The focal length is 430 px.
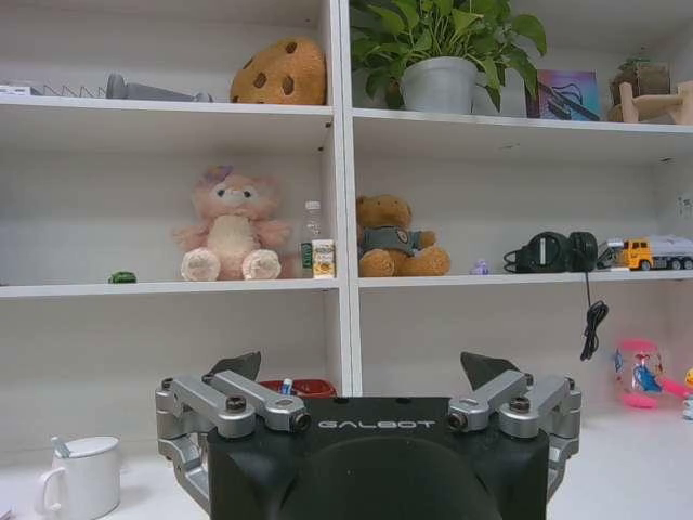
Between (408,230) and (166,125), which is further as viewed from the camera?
(408,230)

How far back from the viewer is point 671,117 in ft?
3.667

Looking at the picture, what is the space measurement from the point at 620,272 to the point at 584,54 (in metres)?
0.714

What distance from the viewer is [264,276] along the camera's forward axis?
823mm

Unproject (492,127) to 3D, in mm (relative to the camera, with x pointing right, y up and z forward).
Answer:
(333, 294, 929)

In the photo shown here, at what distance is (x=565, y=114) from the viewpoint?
1.023m

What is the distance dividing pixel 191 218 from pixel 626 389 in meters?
1.179

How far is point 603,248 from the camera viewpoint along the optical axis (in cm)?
102.1

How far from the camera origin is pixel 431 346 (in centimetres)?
108.7

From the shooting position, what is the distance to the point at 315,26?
1.098m

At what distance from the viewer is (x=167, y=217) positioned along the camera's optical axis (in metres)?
1.003

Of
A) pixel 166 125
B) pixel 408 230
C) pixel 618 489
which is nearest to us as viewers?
pixel 618 489

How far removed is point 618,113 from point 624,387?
712 millimetres

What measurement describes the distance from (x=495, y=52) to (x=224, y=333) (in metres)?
0.883

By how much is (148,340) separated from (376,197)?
0.624 m

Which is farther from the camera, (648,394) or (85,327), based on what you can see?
(648,394)

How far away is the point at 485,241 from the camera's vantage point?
1142 mm

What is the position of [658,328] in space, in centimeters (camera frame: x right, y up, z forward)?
(91.3, -19.4, 120.3)

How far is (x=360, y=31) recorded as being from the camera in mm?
996

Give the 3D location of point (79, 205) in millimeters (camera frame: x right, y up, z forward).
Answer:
(-601, 129, 974)

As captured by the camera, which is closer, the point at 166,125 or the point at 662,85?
the point at 166,125

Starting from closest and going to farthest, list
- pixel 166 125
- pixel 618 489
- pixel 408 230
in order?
pixel 618 489
pixel 166 125
pixel 408 230

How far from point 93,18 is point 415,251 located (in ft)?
3.136
